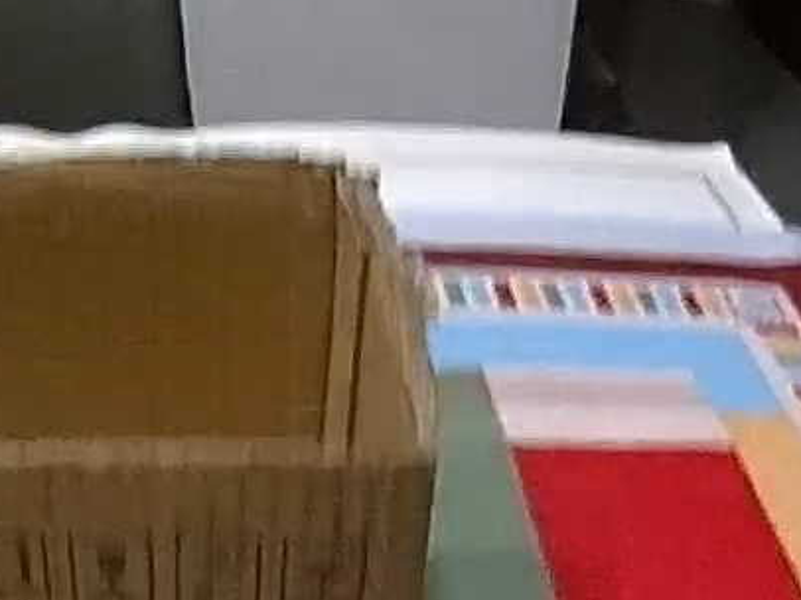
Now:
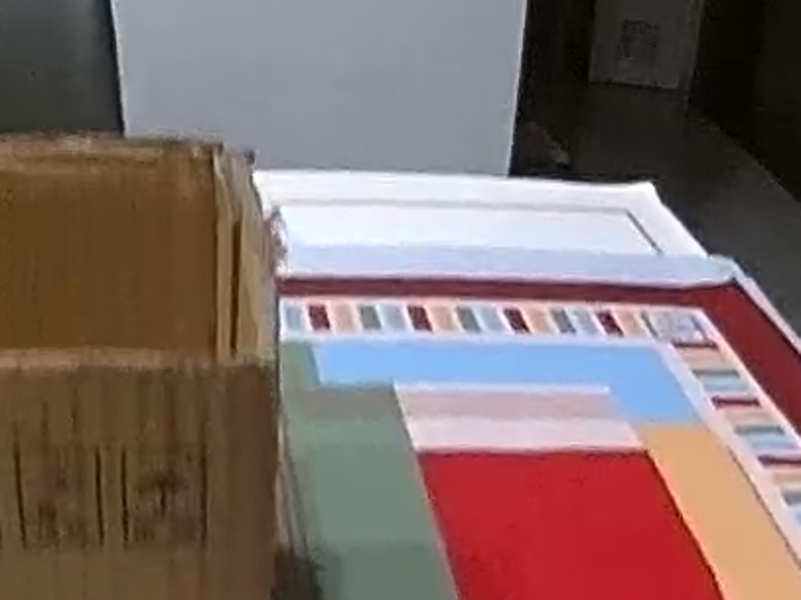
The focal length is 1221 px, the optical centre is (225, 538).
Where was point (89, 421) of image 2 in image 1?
[254, 511]
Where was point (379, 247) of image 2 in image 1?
[463, 214]
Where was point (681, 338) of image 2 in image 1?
[763, 320]
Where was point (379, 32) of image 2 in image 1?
out of view
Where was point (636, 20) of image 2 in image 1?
out of view
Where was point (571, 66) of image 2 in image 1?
out of view
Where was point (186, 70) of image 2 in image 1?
out of view
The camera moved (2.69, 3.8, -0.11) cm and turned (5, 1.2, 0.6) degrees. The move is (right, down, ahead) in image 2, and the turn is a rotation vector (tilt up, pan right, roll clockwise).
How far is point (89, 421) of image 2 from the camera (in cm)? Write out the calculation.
Same point in image 1: (254, 511)
Lens distortion: small
Corrected for the turn = (254, 511) rotated by (-5, -1.2, -0.6) degrees = (229, 617)
Shift in y = 617 - 421 = 196 px
Pixels from centre = 617 - 538 = 79 px
Depth = (focal length * move down - pixels from centre * move ahead) / shift = (1221 * 3.8 - 79 * (-0.11)) / 196 = (4639.8 - (-8.69)) / 196 = 4648.49 / 196 = 23.7 cm
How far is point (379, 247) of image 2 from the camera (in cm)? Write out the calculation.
Same point in image 1: (463, 214)
Lens distortion: too large to triangulate
Estimated depth ≈ 64.6 cm
